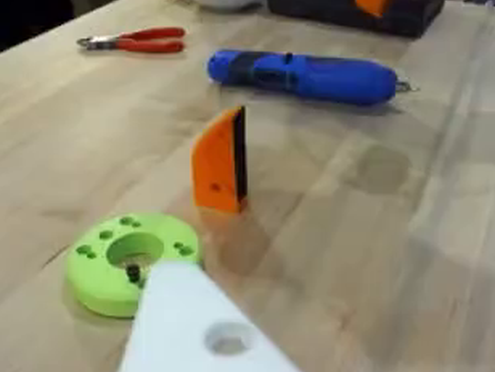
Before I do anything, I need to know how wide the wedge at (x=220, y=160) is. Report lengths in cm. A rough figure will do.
4 centimeters.
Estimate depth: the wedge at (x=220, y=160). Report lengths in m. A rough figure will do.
0.44 meters.
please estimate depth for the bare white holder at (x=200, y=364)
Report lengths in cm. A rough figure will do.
12 centimeters.
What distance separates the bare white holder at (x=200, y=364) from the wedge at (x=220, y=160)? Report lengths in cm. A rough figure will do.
33 centimeters.
